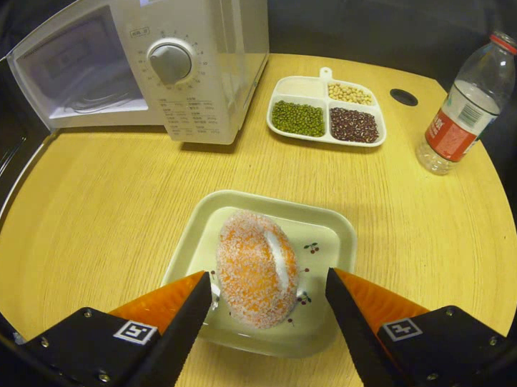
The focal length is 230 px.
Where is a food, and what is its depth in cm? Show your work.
Pixel: (296, 118)
Endpoints: (271, 114), (323, 122)
Span in the image = √((323 − 271)² + (122 − 114)²) = 53 px
Physical span ≈ 6.8 cm
Distance from the camera = focal length × physical span / span in the image = 230 × 6.8 / 53 = 29.5 cm
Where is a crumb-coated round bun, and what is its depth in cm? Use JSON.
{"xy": [254, 290], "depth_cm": 14.1}
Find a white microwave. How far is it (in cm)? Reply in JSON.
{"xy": [146, 56], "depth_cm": 14.9}
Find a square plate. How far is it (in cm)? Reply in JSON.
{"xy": [318, 229], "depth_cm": 21.0}
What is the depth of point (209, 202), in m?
0.22
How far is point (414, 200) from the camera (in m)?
0.22
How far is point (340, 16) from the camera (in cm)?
32.5
